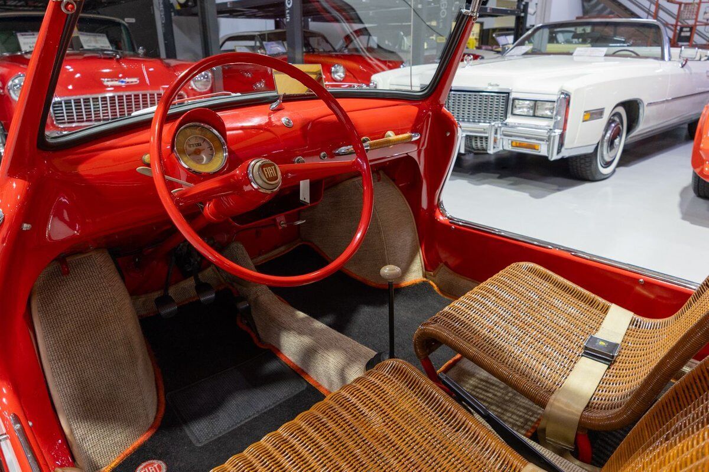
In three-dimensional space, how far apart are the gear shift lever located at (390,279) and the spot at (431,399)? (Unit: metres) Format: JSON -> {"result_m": 0.29}
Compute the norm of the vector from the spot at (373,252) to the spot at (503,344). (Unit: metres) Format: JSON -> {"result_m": 0.66}
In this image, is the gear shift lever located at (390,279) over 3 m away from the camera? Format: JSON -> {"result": false}
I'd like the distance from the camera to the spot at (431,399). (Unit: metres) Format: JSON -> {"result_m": 1.27}
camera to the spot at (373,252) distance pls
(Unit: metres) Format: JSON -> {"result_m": 1.97}
